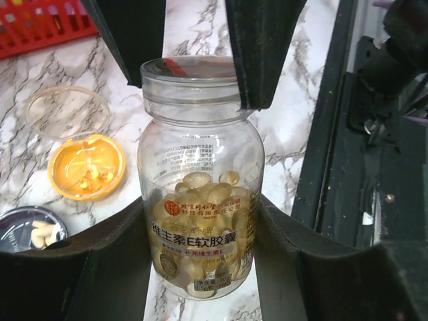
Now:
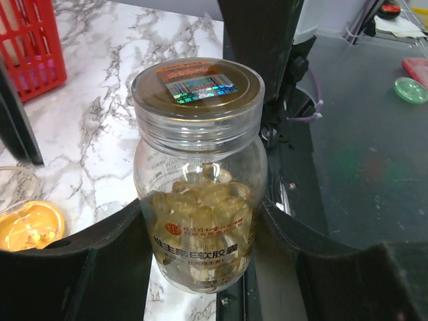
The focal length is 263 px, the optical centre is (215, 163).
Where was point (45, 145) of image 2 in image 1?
[123, 79]
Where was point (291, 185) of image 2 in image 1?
[389, 197]
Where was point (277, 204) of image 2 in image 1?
[365, 214]
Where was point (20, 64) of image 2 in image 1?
out of view
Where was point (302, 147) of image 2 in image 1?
[412, 154]
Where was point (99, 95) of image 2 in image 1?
[188, 39]
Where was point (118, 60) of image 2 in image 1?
[215, 5]
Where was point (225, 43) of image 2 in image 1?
[339, 11]
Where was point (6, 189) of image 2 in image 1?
[76, 115]
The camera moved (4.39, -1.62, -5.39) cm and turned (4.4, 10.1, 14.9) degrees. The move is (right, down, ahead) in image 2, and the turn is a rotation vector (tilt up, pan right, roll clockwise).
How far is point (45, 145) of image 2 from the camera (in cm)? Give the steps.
Match in image 1: (123, 79)
Lens distortion: small
Corrected for the turn = (123, 79) rotated by (-4.4, -10.1, -14.9) degrees = (52, 129)
Parallax in y = 129 - 145 = -16 px
Pixels from centre = 129 - 163 = -34 px
Depth = (focal length * move down - pixels from centre * move ahead) / parallax = (263 * (-1.62) - (-34) * (-5.39)) / (-16) = (-426.06 - 183.26) / (-16) = -609.32 / (-16) = 38.1 cm
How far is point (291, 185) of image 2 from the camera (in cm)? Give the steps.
Match in image 1: (389, 197)
Lens distortion: small
Corrected for the turn = (389, 197) rotated by (-4.4, -10.1, -14.9) degrees = (335, 177)
Parallax in x = 335 - 291 = 44 px
Pixels from centre = 335 - 215 = 120 px
Depth = (focal length * move right - pixels from centre * move ahead) / parallax = (263 * 4.39 - 120 * (-5.39)) / 44 = (1154.57 - (-646.8)) / 44 = 1801.37 / 44 = 40.9 cm
